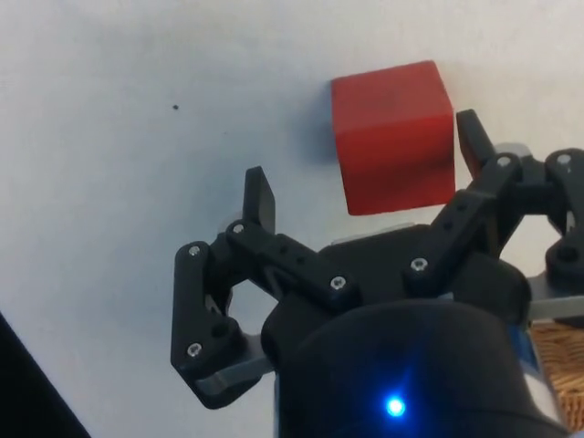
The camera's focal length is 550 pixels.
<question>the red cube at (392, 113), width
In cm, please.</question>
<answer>4.7cm.</answer>
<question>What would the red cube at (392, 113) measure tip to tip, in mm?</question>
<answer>66mm.</answer>
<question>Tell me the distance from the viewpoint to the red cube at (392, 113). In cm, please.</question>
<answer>23.1cm.</answer>
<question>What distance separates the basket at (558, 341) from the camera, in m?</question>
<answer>0.355m.</answer>
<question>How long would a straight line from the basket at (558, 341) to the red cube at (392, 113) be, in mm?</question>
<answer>214mm.</answer>
